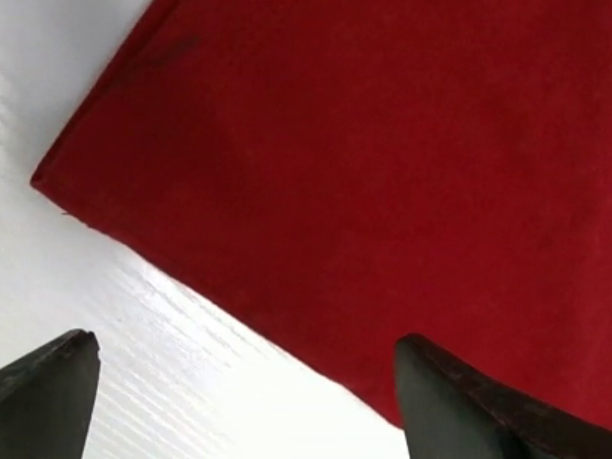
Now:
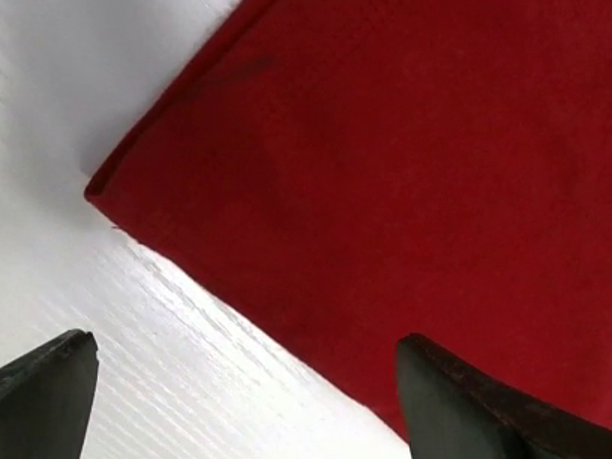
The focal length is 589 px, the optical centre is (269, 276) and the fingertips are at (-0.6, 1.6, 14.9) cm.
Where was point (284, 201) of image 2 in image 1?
[229, 178]
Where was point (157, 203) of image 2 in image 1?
[102, 186]
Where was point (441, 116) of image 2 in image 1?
[377, 83]
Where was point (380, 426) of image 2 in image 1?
[355, 402]
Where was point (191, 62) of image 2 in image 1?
[123, 44]
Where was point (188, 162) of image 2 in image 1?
[129, 144]
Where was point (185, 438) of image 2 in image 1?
[161, 426]
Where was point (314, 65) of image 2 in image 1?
[242, 40]
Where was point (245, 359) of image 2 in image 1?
[212, 341]
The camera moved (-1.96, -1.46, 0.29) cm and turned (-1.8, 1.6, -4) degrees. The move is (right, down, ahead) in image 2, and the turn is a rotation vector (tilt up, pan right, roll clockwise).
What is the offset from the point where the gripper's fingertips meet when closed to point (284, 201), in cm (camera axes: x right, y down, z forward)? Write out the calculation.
Match in image 1: (229, 178)
Lens distortion: small
Without the rotation = (229, 178) rotated by (1.8, -1.6, 4) degrees = (220, 156)
Shift in x = 220 - 284 = -64 px
Pixels from centre = 220 - 269 = -49 px
Depth = (focal length · move right - pixels from centre · move ahead) / shift = (589 · (-1.96) - (-49) · 0.29) / (-64) = (-1154.44 - (-14.21)) / (-64) = -1140.23 / (-64) = 17.8 cm
Right of the camera = (x - centre x) · depth / focal length = (284 - 269) · 17.8 / 589 = 0.5 cm
Down from the camera = (y - centre y) · depth / focal length = (201 - 276) · 17.8 / 589 = -2.3 cm
From the fingertips = (right, down, depth) - fingertips = (0.5, -2.3, 17.8) - (-0.6, 1.6, 14.9) = (1.1, -3.9, 2.9) cm
Between the fingers? no
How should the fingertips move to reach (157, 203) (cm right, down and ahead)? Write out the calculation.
Match in image 1: (102, 186)
Lens distortion: small
Without the rotation = (102, 186) rotated by (1.8, -1.6, 4) degrees = (91, 154)
Shift in x = 91 - 157 = -66 px
Pixels from centre = 91 - 269 = -178 px
Depth = (focal length · move right - pixels from centre · move ahead) / shift = (589 · (-1.96) - (-178) · 0.29) / (-66) = (-1154.44 - (-51.62)) / (-66) = -1102.82 / (-66) = 16.7 cm
Right of the camera = (x - centre x) · depth / focal length = (157 - 269) · 16.7 / 589 = -3.2 cm
Down from the camera = (y - centre y) · depth / focal length = (203 - 276) · 16.7 / 589 = -2.1 cm
From the fingertips = (right, down, depth) - fingertips = (-3.2, -2.1, 16.7) - (-0.6, 1.6, 14.9) = (-2.6, -3.7, 1.8) cm
Between the fingers? no
